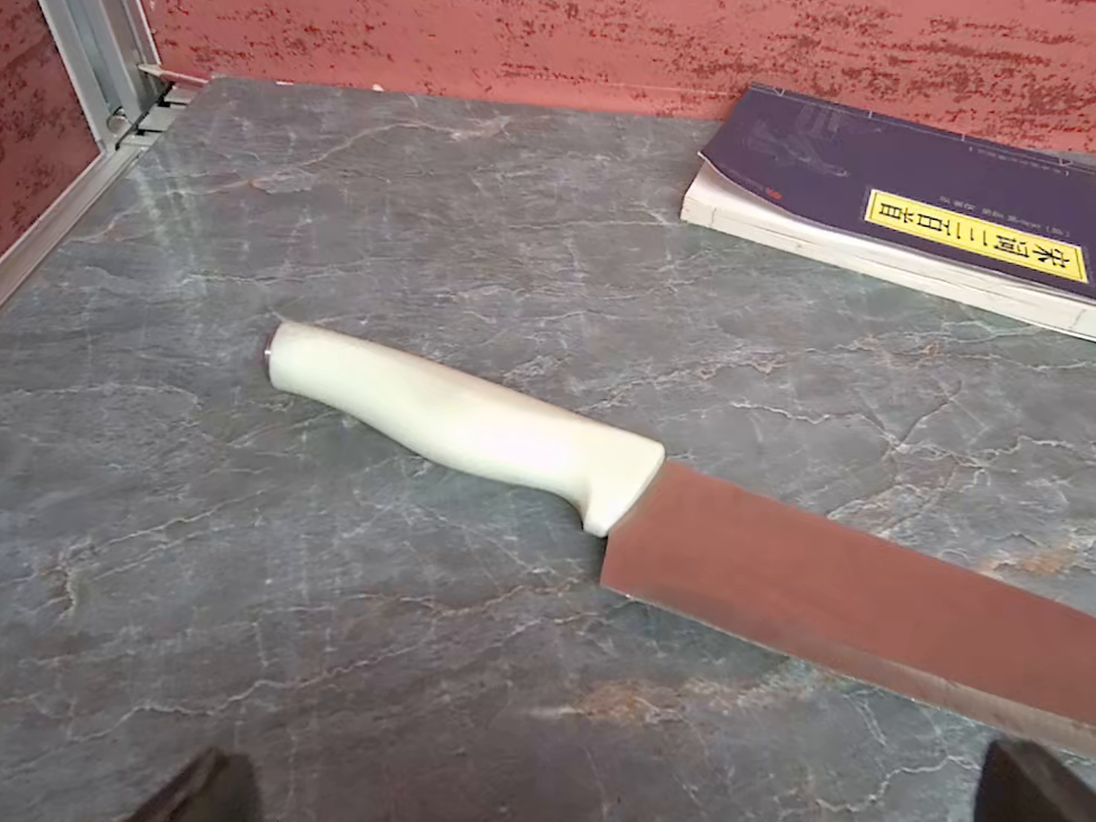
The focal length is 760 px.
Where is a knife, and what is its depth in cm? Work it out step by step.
Pixel: (802, 586)
Edges: (747, 639), (799, 509)
Size in pixels = √((799 - 747)² + (639 - 509)²) = 140 px
Actual size ≈ 4.2 cm
Depth = focal length × actual size / size in pixels = 760 × 4.2 / 140 = 22.8 cm
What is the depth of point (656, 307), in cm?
30.5
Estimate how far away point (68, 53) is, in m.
0.40
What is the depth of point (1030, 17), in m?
0.40
